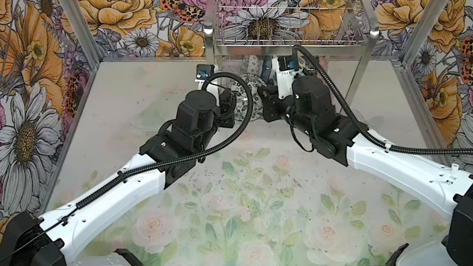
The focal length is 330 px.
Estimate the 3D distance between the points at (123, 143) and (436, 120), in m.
1.038
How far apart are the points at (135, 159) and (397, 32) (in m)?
1.059
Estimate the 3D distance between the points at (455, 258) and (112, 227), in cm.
74.4
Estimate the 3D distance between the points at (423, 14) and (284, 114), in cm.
76.2
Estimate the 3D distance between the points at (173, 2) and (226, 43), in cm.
24.9
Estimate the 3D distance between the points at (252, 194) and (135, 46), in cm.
69.7
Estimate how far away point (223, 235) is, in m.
0.834
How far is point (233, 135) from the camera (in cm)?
56.2
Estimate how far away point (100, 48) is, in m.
1.223
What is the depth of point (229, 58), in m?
1.171
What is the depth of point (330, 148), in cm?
58.9
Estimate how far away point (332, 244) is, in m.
0.823
